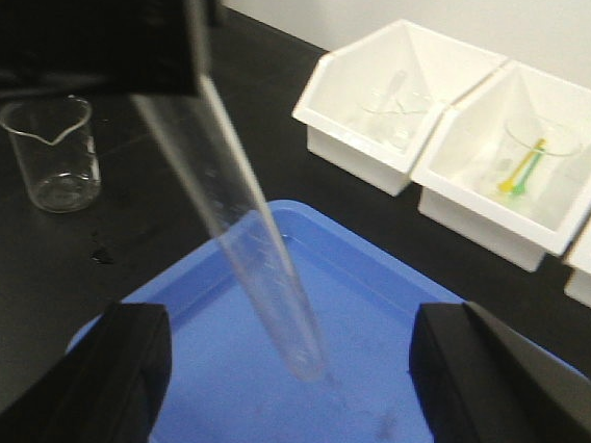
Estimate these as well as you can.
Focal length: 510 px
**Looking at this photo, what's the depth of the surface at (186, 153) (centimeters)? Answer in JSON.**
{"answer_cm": 13.1}

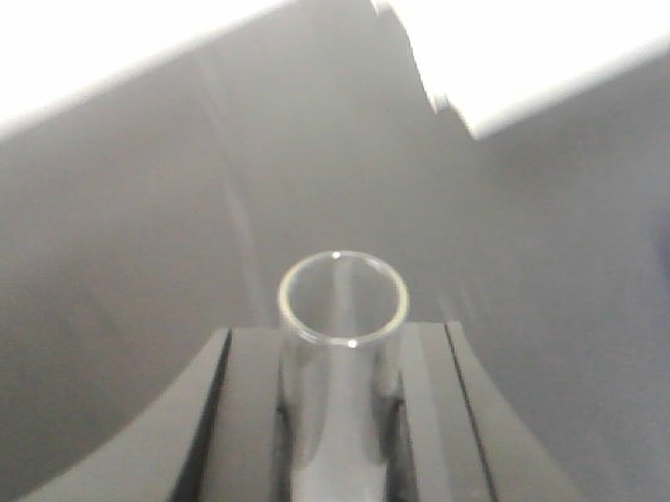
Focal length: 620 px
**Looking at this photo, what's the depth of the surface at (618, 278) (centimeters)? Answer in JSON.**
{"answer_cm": 31.1}

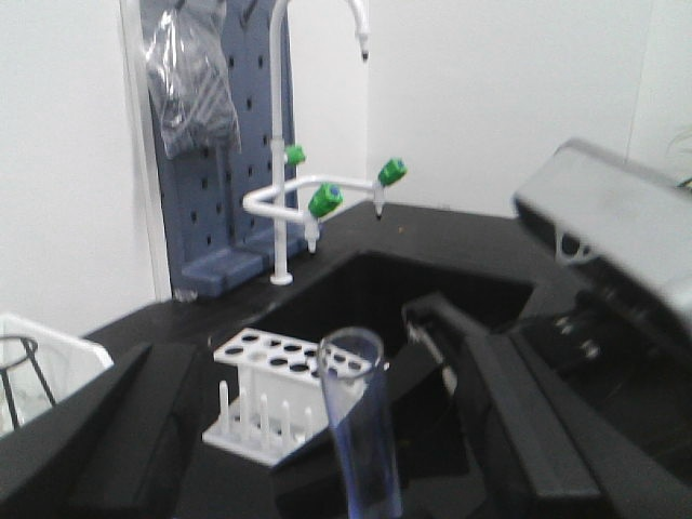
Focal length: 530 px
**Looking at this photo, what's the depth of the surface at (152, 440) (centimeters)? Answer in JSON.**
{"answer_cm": 9.0}

